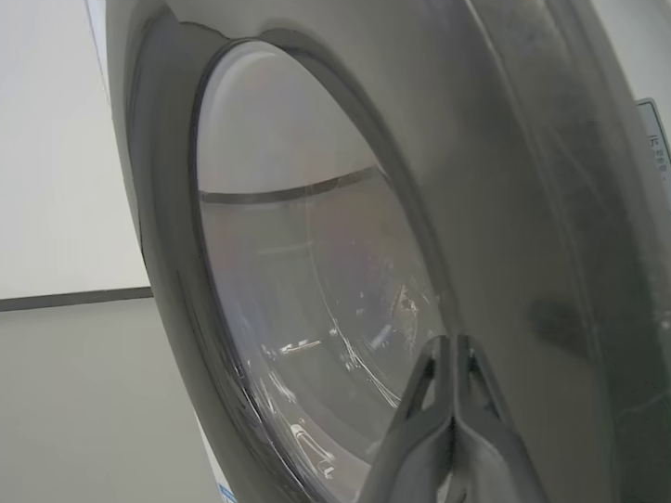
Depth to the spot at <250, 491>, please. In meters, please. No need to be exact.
Its depth is about 0.39 m.

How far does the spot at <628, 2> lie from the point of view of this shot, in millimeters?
Depth: 144 mm.

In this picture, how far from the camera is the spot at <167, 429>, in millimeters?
Approximately 933 mm.

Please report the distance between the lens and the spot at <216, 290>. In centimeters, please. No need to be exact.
39 cm, roughly.

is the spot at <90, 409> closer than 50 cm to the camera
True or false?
False.

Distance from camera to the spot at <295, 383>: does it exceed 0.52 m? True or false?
False.

